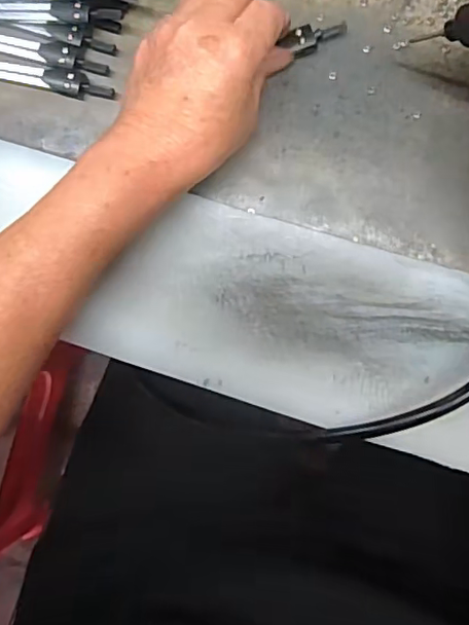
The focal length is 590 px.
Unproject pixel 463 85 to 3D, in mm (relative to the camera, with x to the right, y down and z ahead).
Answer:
(126, -127, 311)

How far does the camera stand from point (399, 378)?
0.312 m

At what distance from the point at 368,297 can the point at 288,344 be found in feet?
0.156

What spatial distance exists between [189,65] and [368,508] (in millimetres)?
336

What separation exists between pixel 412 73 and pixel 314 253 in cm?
11.6

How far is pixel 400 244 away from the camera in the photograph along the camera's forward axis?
0.317 metres

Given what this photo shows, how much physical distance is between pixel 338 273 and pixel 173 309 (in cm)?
8.8

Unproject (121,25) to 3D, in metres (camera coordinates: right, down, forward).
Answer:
(-0.065, -0.168, 0.314)

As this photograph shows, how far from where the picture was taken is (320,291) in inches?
12.29

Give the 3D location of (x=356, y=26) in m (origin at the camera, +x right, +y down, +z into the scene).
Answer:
(0.069, -0.163, 0.310)

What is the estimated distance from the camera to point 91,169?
0.855ft

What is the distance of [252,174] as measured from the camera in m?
0.318

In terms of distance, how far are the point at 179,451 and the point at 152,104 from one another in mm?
261

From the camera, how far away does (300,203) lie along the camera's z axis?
31.7 centimetres

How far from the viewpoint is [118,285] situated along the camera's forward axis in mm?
305

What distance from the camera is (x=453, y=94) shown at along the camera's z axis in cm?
31.2

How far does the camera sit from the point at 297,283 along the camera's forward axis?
1.025 feet

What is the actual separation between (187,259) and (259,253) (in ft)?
0.124
